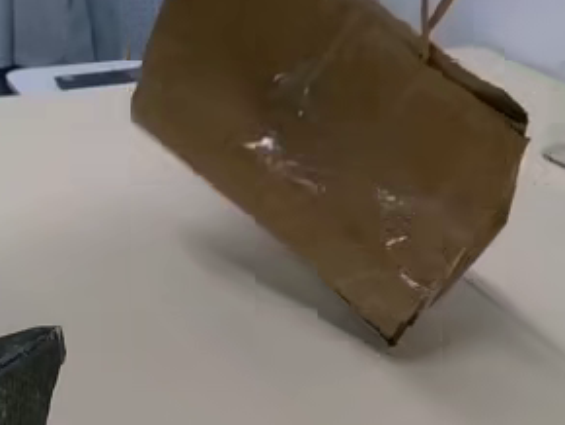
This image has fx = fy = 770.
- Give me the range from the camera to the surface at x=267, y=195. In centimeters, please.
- Around 40.1 centimetres.
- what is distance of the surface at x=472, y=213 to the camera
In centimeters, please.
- Around 36.1 centimetres.
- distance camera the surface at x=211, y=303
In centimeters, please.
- Around 42.1 centimetres.
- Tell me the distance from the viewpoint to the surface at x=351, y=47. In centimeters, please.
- Around 37.3 centimetres.
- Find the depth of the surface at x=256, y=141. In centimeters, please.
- Around 39.9 centimetres.
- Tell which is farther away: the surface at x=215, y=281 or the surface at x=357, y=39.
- The surface at x=215, y=281.
